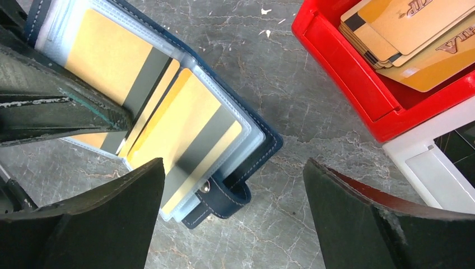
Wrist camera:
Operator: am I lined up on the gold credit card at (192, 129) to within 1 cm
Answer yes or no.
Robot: No
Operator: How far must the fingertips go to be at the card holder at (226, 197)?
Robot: Distance is 2.1 cm.
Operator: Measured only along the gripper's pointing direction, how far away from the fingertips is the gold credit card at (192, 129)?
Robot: Something like 1.5 cm.
